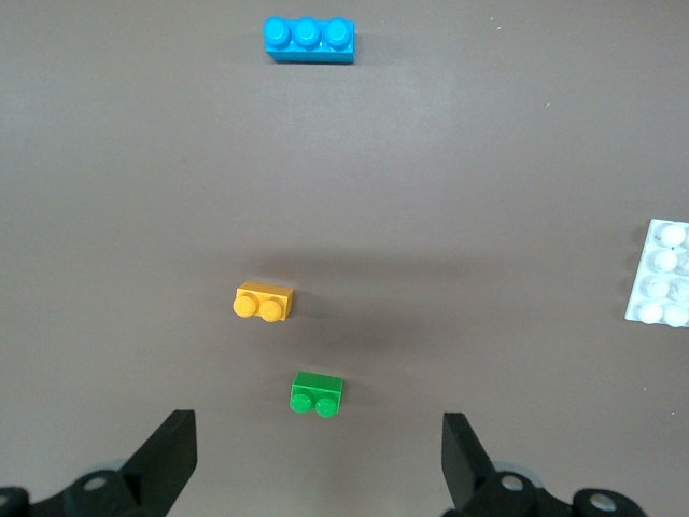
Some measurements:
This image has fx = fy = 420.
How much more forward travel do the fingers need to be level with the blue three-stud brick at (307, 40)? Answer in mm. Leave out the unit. 287
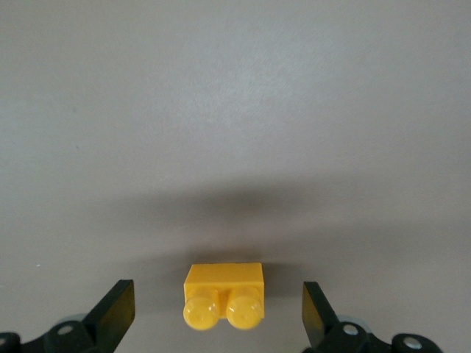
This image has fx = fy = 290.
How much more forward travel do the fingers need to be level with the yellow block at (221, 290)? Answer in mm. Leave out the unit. 52
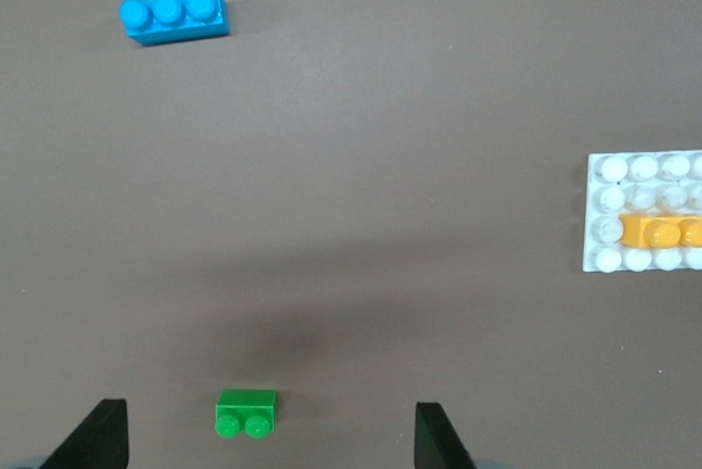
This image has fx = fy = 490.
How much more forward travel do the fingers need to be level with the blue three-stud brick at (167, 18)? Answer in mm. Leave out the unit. 307
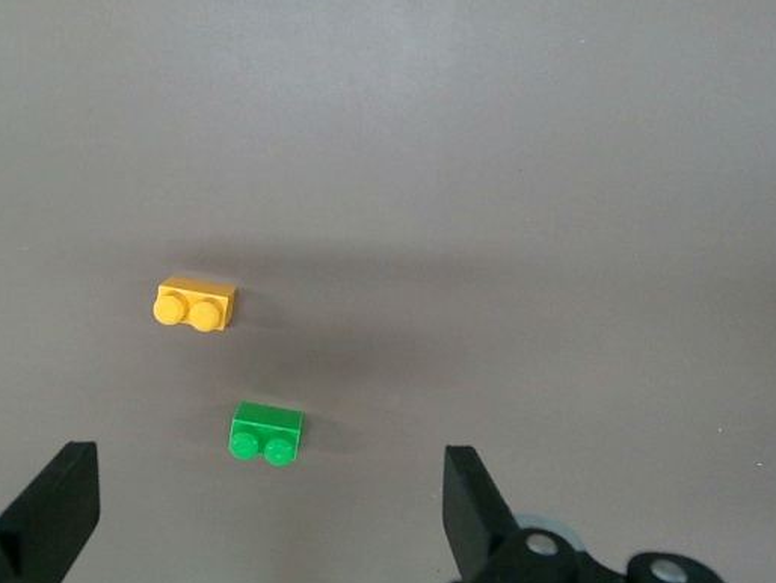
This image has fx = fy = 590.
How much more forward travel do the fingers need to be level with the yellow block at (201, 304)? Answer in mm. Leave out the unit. 335
